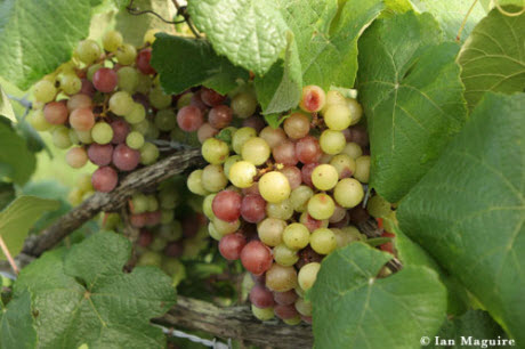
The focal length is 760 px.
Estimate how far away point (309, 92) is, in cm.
47.0
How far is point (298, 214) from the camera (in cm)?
49.8
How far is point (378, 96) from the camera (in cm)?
48.2
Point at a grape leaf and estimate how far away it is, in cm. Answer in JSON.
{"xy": [409, 98], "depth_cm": 46.9}
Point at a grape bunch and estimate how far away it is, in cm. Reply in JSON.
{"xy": [280, 188], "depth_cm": 47.0}
